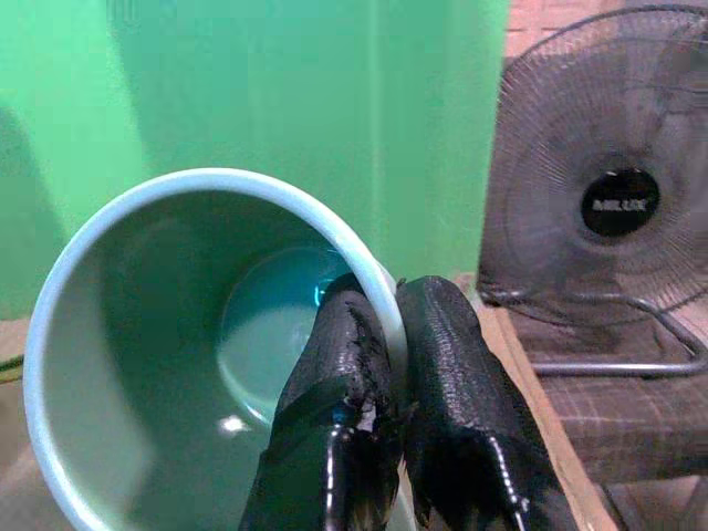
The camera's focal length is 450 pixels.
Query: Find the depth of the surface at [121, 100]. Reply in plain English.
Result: Somewhere near 30.0 cm.
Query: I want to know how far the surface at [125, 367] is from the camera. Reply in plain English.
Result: 11.5 cm or so.
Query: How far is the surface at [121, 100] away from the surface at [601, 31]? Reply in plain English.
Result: I'd say 51.7 cm.
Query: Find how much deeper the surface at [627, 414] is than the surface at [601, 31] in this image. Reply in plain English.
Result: The surface at [627, 414] sits 9.7 cm further back.
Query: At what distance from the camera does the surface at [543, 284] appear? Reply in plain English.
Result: 66.5 cm, roughly.
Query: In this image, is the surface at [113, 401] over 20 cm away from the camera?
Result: no
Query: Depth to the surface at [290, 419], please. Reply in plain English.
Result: 6.3 cm or so.
